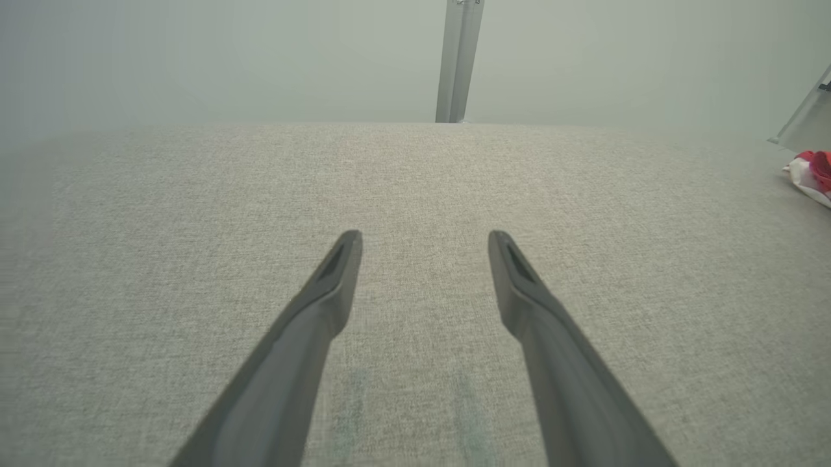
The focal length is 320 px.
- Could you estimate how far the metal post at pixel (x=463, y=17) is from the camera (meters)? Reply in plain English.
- Its depth is about 0.596 meters.
